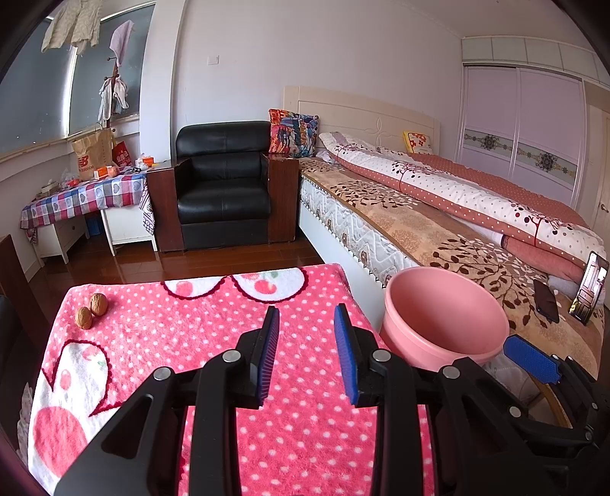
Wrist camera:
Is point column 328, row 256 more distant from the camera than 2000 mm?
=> Nope
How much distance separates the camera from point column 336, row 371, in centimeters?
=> Around 24.5 cm
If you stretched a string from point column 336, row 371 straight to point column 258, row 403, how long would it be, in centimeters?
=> Around 20.8 cm
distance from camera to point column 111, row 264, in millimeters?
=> Around 1162 mm
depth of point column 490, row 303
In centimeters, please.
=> Around 31.5 cm
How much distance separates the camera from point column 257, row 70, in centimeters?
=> Around 147.7 cm
